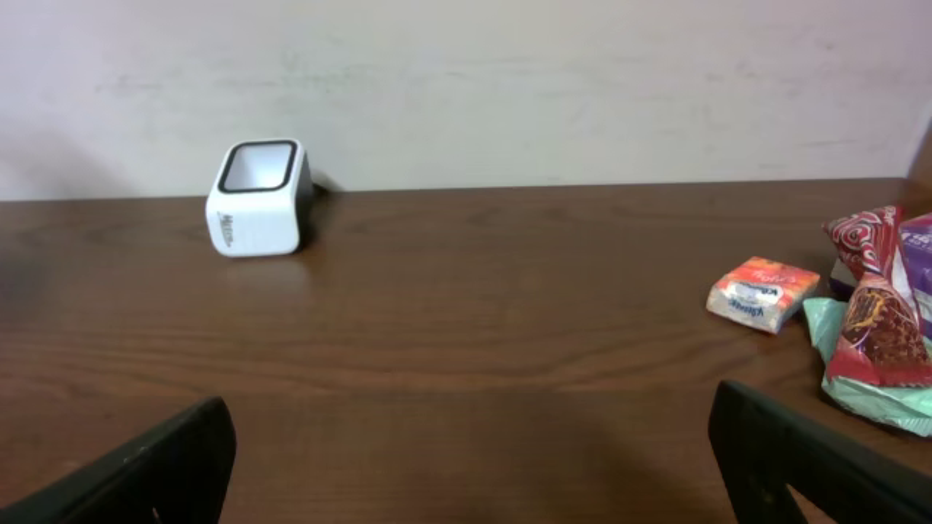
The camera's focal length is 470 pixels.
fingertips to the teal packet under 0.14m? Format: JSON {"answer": false}
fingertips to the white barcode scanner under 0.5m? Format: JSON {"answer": true}
